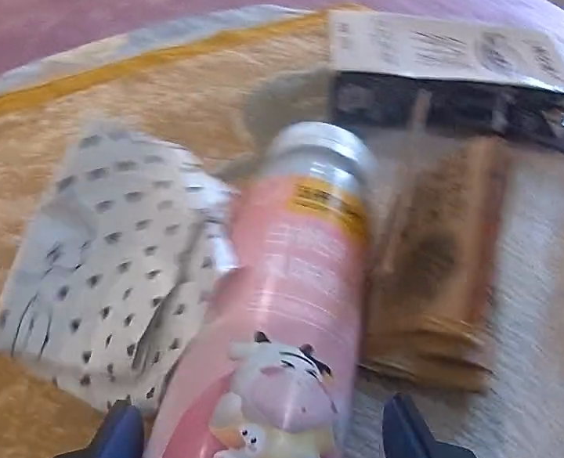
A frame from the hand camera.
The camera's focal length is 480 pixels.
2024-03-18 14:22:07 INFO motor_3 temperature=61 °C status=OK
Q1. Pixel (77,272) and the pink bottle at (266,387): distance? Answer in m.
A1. 0.060 m

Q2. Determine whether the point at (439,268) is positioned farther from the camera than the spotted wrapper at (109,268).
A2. Yes

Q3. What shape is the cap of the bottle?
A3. Round and flat-topped

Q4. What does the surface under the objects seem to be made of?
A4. Soft fabric

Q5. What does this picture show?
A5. A pink bottle with a cartoon cow on it lies between a crumpled white wrapper with dark marks and a brown packet, with a black and white item behind, all on a soft-looking patterned surface.

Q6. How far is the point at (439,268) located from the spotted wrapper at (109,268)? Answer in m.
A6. 0.093 m

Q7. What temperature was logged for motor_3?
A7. The logged temperature for motor_3 was 61 °C.

